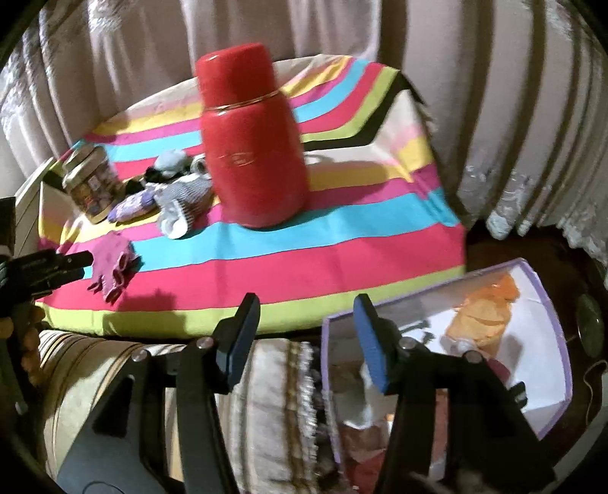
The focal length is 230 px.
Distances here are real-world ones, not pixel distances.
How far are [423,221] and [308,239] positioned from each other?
0.528 ft

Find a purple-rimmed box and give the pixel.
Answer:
(547,342)

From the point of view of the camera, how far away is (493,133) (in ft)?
1.675

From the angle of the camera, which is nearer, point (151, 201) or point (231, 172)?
point (231, 172)

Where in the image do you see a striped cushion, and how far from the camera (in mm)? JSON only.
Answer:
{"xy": [266, 399], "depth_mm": 146}

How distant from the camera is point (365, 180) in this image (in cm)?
36.5

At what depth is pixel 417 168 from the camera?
0.321m

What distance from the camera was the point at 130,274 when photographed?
28.2 cm

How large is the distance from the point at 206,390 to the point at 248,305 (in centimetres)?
5.2

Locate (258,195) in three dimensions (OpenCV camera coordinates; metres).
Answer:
(-0.058, -0.049, 0.268)

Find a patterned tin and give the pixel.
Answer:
(89, 186)

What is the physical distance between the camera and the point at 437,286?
0.737 ft

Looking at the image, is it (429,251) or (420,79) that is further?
(420,79)

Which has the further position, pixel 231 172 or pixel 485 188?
pixel 485 188

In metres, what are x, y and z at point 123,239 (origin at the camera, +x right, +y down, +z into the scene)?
(-0.325, 0.004, 0.320)

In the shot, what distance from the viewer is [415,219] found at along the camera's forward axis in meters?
0.300

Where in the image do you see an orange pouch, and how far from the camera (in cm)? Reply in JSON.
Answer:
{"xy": [486, 308], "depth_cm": 26.5}

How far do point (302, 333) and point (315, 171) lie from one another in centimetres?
26.5

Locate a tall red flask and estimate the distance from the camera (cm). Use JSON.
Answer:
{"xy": [251, 152], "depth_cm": 23.0}

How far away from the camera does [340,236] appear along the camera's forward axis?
295 mm

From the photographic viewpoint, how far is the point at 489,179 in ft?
2.108

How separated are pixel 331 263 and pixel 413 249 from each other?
0.106 metres
